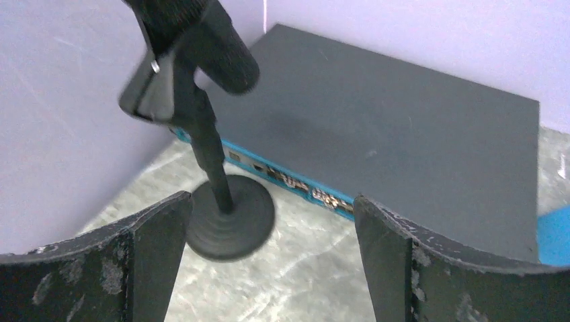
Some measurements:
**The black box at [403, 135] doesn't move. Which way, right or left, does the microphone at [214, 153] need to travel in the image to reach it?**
Right.

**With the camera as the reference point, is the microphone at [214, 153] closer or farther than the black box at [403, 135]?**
Closer.

